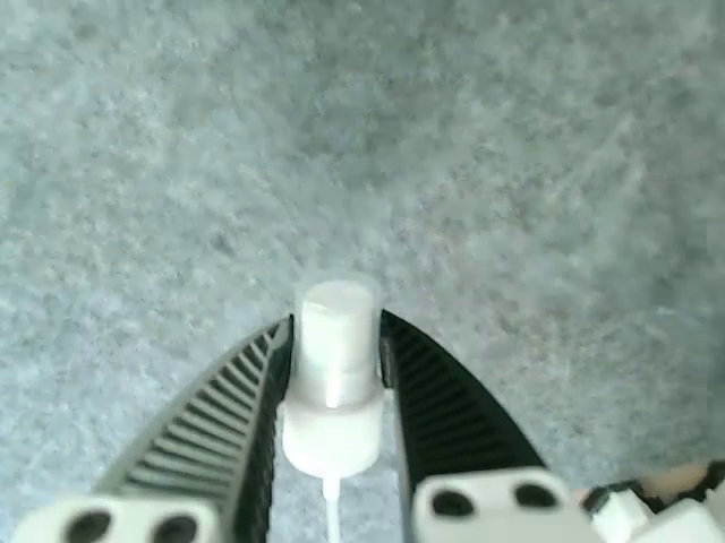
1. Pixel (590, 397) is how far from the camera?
around 21.4 cm
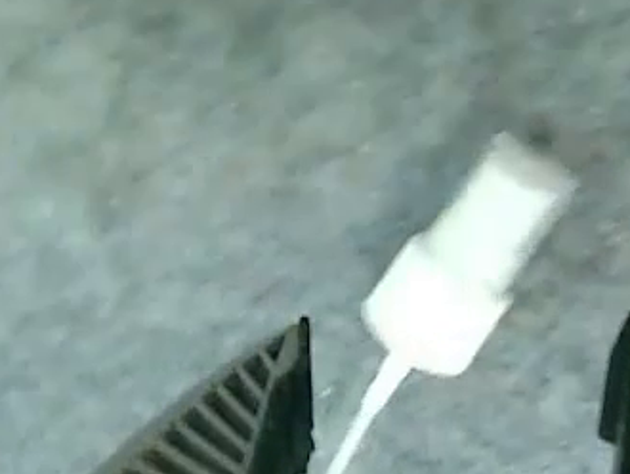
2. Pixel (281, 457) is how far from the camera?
around 11.5 cm
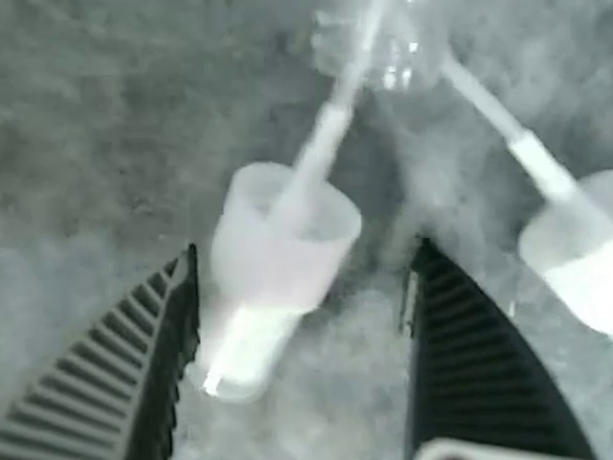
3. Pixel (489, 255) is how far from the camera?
around 13.7 cm
